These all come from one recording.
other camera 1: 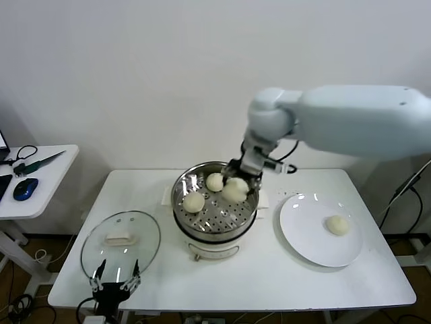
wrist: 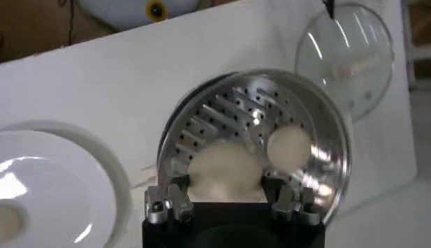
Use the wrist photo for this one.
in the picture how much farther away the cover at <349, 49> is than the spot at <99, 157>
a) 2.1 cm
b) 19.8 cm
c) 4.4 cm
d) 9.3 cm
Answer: d
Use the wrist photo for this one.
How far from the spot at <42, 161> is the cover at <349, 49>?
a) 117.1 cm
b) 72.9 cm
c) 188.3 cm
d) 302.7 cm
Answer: b
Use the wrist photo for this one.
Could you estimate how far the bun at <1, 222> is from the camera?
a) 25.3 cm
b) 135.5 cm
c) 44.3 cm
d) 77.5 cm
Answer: c
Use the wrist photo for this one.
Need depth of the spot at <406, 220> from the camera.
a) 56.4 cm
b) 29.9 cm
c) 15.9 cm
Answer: a
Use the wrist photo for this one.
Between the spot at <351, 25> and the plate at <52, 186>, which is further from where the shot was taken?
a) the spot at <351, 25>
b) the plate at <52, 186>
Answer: a
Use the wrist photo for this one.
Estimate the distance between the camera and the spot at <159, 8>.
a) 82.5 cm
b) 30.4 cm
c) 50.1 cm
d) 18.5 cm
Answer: a
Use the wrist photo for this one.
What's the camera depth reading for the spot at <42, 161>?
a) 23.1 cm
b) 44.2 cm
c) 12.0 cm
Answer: b
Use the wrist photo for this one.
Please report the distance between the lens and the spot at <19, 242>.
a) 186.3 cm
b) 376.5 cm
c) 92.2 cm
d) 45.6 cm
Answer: d
